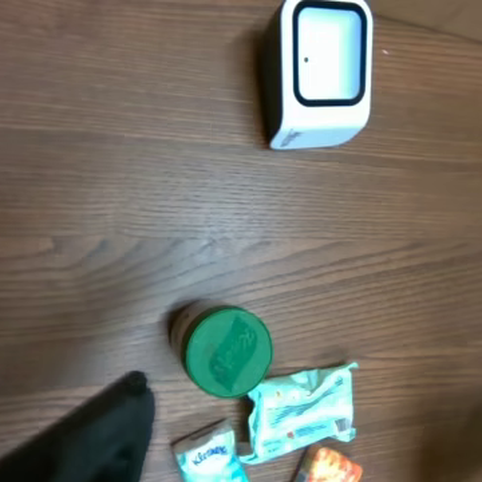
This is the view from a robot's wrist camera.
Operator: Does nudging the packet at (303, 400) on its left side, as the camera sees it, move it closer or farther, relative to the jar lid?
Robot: farther
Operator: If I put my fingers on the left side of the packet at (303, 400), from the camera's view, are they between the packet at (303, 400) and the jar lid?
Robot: yes
